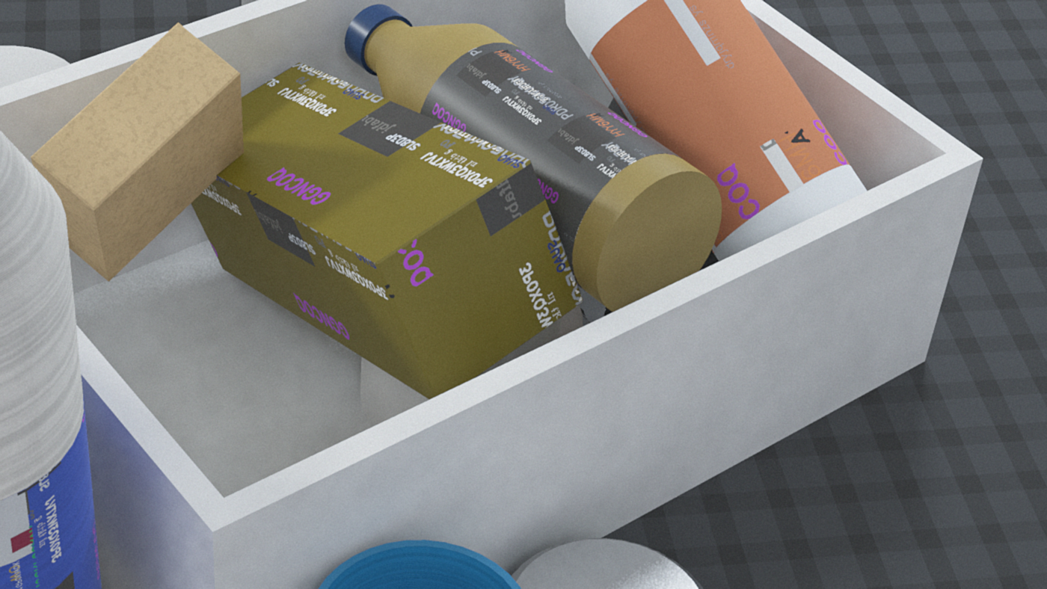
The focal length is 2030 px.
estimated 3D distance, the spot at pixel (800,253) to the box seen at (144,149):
0.263m.
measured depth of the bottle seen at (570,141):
0.810m.
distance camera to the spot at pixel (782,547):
0.855m.
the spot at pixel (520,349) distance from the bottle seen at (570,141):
0.146m.
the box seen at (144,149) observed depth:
0.786m.
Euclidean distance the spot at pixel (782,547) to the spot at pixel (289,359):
0.235m.
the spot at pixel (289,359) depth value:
0.913m.
